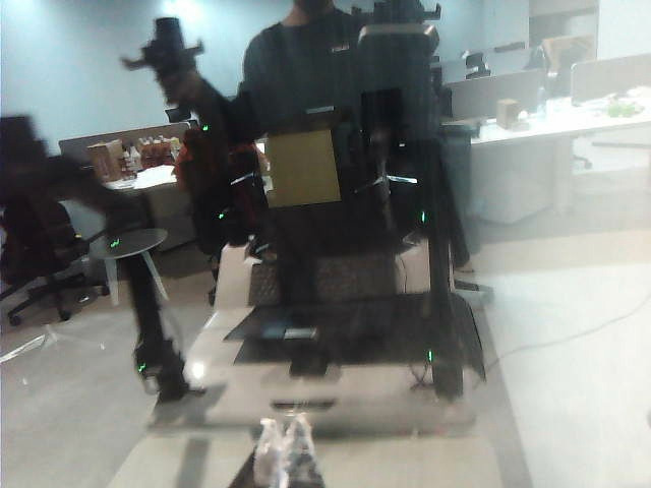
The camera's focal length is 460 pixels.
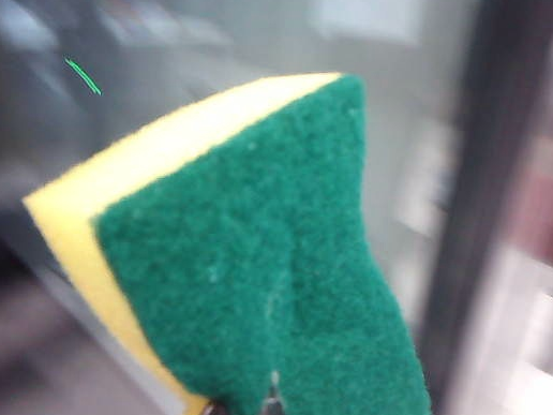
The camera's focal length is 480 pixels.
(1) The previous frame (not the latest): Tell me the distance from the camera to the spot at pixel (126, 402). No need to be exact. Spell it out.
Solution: Two hundred twenty-seven centimetres.
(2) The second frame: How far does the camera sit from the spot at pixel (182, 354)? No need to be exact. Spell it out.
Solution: Nine centimetres.
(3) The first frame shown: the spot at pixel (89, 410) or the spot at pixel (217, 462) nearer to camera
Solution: The spot at pixel (217, 462).
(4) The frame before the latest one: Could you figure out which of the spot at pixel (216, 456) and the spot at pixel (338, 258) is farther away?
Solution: The spot at pixel (338, 258).
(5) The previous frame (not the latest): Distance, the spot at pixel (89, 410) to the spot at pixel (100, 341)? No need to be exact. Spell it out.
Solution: Seventy-two centimetres.
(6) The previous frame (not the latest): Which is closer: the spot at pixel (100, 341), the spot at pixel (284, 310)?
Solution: The spot at pixel (284, 310).
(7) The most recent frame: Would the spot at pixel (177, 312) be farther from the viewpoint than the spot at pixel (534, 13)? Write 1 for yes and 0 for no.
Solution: 0
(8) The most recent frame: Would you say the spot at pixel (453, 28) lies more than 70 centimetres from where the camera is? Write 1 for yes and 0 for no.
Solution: 0
